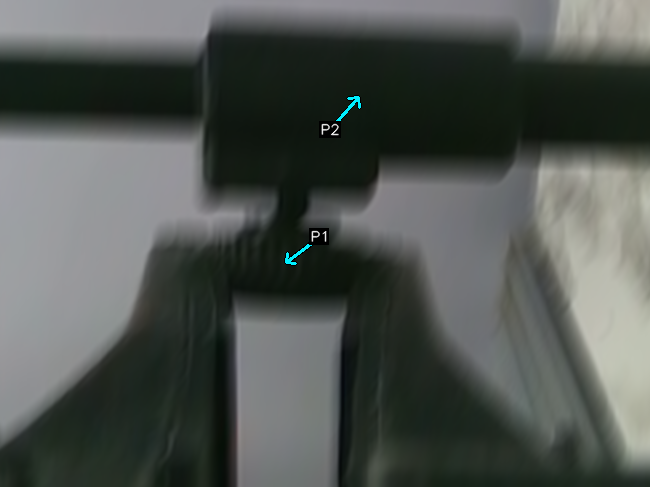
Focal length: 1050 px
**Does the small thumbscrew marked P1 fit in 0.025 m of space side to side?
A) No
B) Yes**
B)

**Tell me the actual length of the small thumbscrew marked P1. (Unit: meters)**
0.019 m

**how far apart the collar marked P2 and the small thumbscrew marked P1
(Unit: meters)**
0.022 m

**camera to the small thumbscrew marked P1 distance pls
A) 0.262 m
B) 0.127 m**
B)

